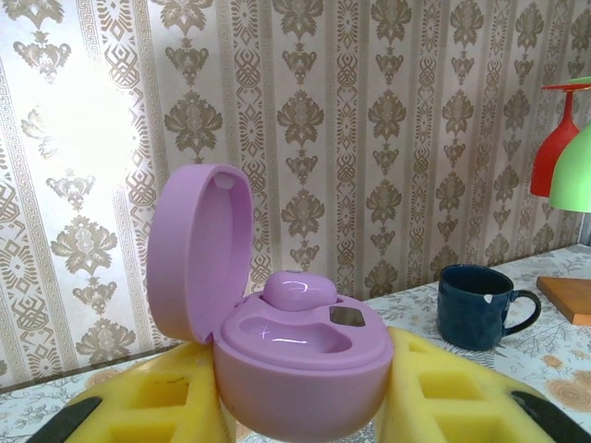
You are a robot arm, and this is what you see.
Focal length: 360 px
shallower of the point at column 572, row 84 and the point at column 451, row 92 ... point at column 572, row 84
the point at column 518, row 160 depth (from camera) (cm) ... 68.0
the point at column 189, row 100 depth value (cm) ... 43.0
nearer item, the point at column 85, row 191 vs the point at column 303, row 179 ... point at column 85, row 191
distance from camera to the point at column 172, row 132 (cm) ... 43.2
